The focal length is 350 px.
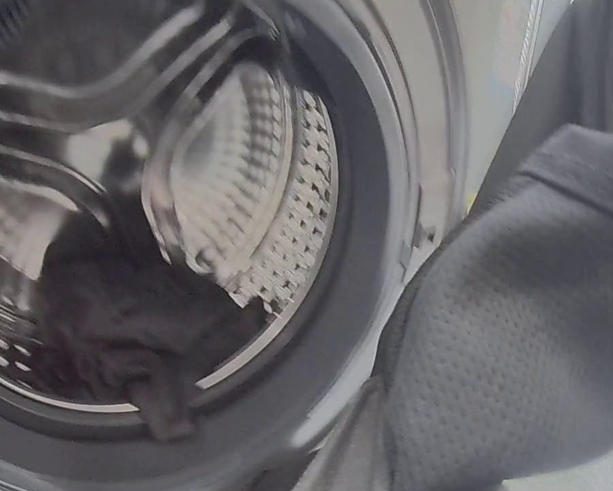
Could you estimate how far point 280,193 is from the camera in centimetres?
53.7

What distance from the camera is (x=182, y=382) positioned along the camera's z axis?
0.298 metres

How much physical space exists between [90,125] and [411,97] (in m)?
0.327

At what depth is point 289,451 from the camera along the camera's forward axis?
0.950 ft

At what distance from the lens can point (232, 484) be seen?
0.846ft

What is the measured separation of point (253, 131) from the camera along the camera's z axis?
496mm

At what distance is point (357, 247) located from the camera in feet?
0.903

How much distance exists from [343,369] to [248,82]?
379 mm

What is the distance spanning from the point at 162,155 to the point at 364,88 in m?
0.294

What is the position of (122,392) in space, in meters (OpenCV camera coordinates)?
(-0.157, 0.125, 0.287)

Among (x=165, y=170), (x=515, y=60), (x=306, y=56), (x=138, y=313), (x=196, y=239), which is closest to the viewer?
(x=306, y=56)

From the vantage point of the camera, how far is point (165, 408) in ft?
0.877

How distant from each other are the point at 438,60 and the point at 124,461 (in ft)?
1.148

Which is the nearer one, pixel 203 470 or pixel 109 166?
pixel 203 470

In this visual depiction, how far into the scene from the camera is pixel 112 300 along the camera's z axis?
348 mm

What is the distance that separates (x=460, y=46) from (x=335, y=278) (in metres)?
0.208

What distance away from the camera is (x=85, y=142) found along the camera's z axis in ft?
1.143

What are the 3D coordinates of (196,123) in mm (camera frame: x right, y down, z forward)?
(-140, -145, 422)

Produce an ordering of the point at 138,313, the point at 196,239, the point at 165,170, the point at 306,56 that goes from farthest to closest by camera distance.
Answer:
the point at 196,239
the point at 165,170
the point at 138,313
the point at 306,56

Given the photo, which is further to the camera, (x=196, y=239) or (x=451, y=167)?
(x=196, y=239)

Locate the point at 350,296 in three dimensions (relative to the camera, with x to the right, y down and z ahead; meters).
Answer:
(0.034, 0.042, 0.286)

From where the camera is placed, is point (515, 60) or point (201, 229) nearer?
point (515, 60)

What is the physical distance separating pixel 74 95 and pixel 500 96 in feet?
1.379
